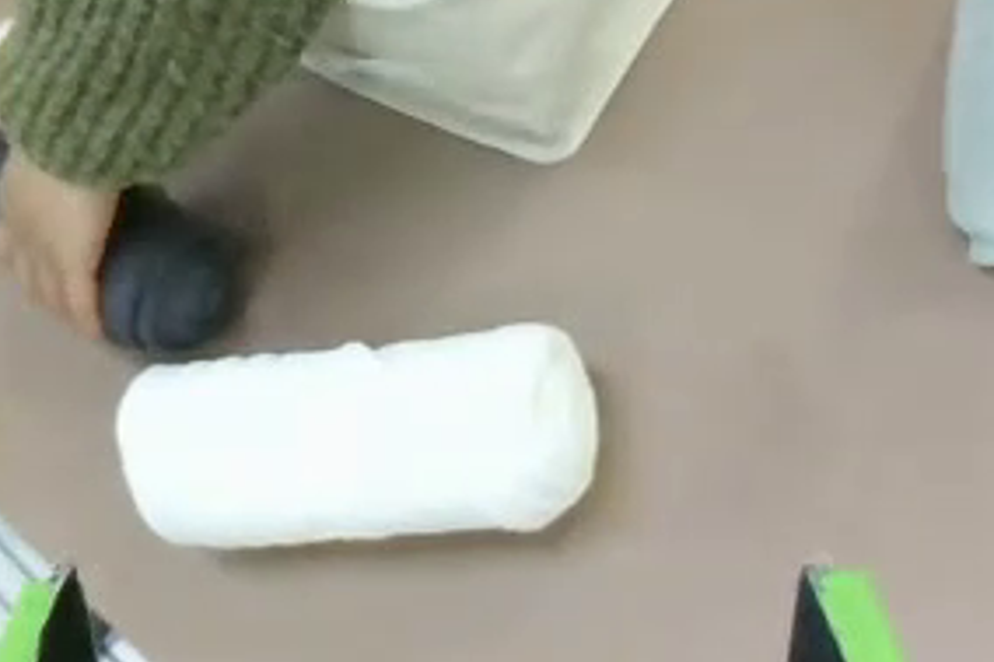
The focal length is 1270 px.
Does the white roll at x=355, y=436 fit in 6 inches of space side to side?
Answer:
Yes
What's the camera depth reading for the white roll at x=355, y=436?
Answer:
Roughly 20.6 inches
